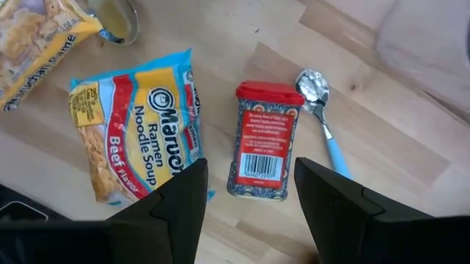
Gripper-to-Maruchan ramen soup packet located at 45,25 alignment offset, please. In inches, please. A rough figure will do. 6 left, then 3 up
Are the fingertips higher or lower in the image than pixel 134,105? lower
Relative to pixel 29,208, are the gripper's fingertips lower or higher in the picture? higher
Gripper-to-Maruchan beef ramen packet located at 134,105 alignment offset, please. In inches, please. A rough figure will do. 4 left, then 0 up
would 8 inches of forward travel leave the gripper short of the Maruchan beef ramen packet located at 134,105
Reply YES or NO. NO
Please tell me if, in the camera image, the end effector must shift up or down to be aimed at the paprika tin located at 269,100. up
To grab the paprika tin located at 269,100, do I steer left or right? right
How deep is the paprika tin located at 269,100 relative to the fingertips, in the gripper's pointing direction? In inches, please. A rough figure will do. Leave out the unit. 2
